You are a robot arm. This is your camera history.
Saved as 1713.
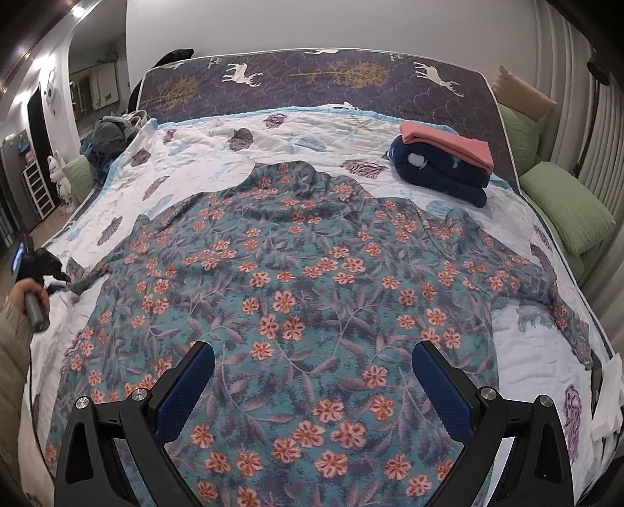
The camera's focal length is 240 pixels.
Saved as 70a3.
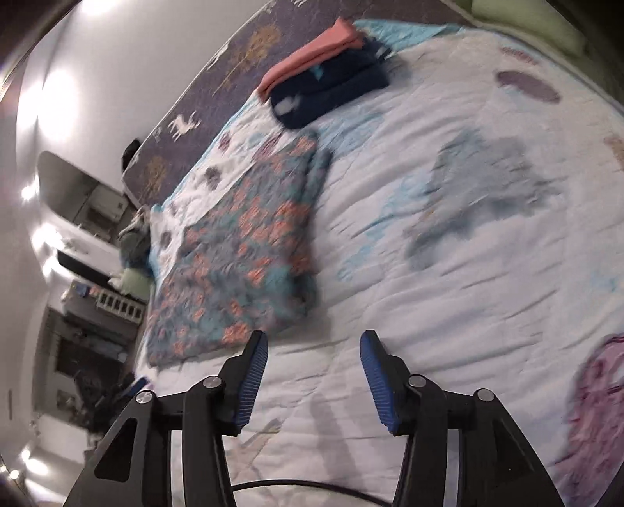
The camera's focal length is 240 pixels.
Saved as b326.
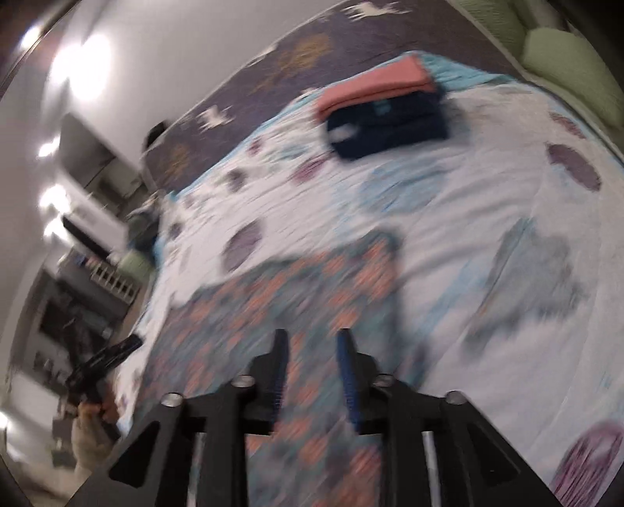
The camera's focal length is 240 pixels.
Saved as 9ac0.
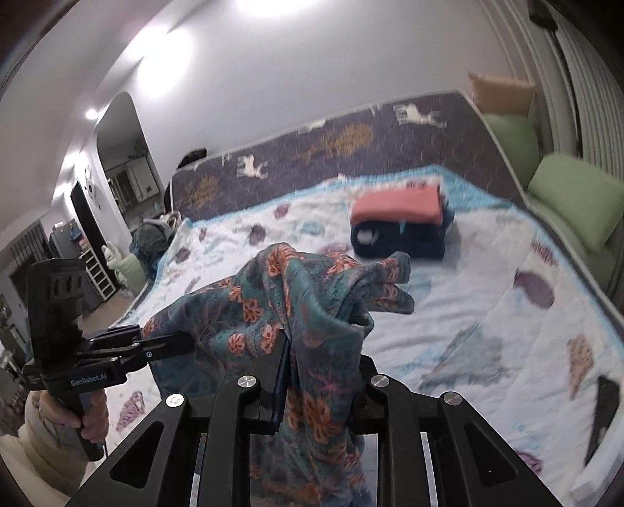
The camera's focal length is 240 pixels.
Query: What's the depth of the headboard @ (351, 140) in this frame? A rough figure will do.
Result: Roughly 107 cm.
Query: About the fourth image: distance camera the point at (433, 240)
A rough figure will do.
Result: Roughly 43 cm.
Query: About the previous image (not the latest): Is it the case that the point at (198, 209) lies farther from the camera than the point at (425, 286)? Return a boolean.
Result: True
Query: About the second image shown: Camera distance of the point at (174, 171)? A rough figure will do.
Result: Roughly 111 cm.
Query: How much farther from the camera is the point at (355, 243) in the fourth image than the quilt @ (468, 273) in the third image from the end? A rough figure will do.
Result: 40 cm.
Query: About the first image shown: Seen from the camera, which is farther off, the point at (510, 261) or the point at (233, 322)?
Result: The point at (510, 261).
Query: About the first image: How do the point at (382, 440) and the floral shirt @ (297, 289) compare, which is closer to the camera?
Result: The point at (382, 440).
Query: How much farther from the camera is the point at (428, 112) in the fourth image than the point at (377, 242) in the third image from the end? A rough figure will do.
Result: 76 cm.
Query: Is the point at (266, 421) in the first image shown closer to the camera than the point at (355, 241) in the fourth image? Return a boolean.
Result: True
